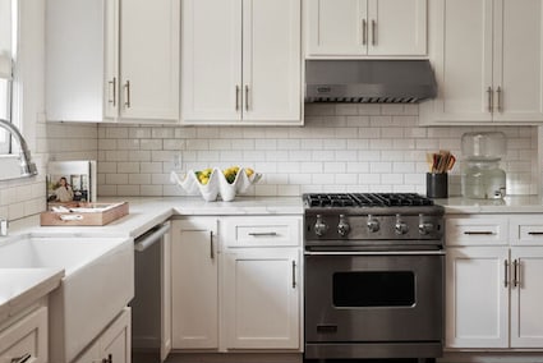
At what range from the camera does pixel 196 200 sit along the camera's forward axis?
11.1ft

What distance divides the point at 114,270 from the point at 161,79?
152 centimetres

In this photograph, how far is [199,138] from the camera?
355 centimetres

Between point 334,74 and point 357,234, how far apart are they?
95 cm

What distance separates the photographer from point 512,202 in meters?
3.07

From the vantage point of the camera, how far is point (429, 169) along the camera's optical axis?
341 centimetres

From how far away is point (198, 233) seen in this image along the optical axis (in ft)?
9.66

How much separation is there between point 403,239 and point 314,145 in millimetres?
974

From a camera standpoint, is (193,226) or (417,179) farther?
(417,179)

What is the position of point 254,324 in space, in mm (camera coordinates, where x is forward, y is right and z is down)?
(2963, -90, 786)

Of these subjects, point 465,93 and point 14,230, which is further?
point 465,93

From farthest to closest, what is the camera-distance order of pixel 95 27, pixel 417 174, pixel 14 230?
pixel 417 174 > pixel 95 27 > pixel 14 230

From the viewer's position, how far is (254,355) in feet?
10.0

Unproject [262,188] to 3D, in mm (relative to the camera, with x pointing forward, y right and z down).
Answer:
(3553, -59, 45)

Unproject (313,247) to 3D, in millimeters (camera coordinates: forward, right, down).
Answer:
(2877, 231, 356)

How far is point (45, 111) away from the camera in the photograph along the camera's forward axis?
112 inches

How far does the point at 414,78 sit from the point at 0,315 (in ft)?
8.23

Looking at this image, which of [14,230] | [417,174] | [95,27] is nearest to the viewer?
[14,230]

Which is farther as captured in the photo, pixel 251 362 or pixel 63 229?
pixel 251 362

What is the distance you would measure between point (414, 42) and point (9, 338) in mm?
2678

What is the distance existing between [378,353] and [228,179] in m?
1.31

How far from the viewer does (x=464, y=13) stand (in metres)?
3.11

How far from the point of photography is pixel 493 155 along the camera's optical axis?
346 centimetres
